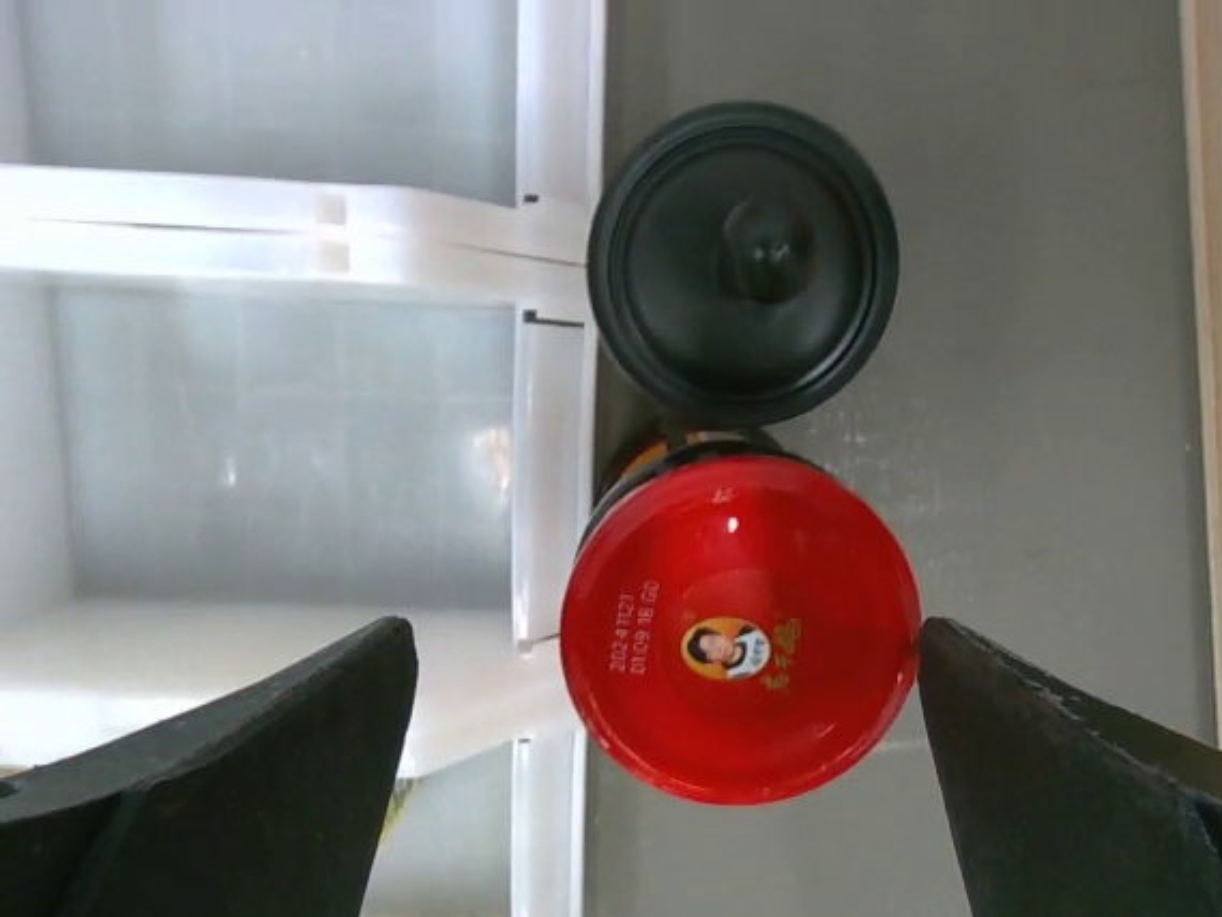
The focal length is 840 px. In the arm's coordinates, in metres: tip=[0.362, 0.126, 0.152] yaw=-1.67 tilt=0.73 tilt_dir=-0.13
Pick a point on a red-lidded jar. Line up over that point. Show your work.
Red-lidded jar: at (742, 632)
Going straight down, the gripper lands at: (666, 635)
Gap right in the picture: about 0.013 m
Gap up in the picture: about 0.000 m
Picture right, in the arm's axes = (cos(yaw), sin(yaw)) = (cos(-1.67), sin(-1.67)) = (-0.099, -0.995)
Picture up, in the arm's axes = (-sin(yaw), cos(yaw)) = (0.995, -0.099)
Move = gap right * picture right + gap up * picture up = 0.013 * (-0.099, -0.995) + 0.000 * (0.995, -0.099) = (-0.001, -0.013) m
Goal = tip + move = (0.362, 0.126) + (-0.001, -0.013) = (0.361, 0.113) m
Distance to move = sqrt((-0.001)^2 + (-0.013)^2) = 0.013 m
Lined up to begin with (within 0.02 m)? 0.013 < 0.02, so yes
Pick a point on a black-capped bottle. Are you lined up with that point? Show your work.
Black-capped bottle: at (746, 263)
Going straight down, the gripper lands at: (666, 635)
Gap right in the picture: about 0.012 m
Gap up in the picture: about 0.062 m
Picture right, in the arm's axes = (cos(yaw), sin(yaw)) = (cos(-1.67), sin(-1.67)) = (-0.099, -0.995)
Picture up, in the arm's axes = (-sin(yaw), cos(yaw)) = (0.995, -0.099)
Move = gap right * picture right + gap up * picture up = 0.012 * (-0.099, -0.995) + 0.062 * (0.995, -0.099) = (0.061, -0.018) m
Goal = tip + move = (0.362, 0.126) + (0.061, -0.018) = (0.423, 0.108) m
Distance to move = sqrt(0.061^2 + (-0.018)^2) = 0.064 m
Lined up (within 0.02 m)? 0.064 >= 0.02, so no
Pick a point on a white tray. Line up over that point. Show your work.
White tray: at (548, 430)
Going straight down, the gripper lands at: (666, 635)
Gap right in the picture: about -0.031 m
Gap up in the picture: about 0.033 m
Picture right, in the arm's axes = (cos(yaw), sin(yaw)) = (cos(-1.67), sin(-1.67)) = (-0.099, -0.995)
Picture up, in the arm's axes = (-sin(yaw), cos(yaw)) = (0.995, -0.099)
Move = gap right * picture right + gap up * picture up = -0.031 * (-0.099, -0.995) + 0.033 * (0.995, -0.099) = (0.036, 0.028) m
Goal = tip + move = (0.362, 0.126) + (0.036, 0.028) = (0.398, 0.154) m
Distance to move = sqrt(0.036^2 + 0.028^2) = 0.046 m
Lined up to begin with (within 0.02 m)? 0.046 >= 0.02, so no
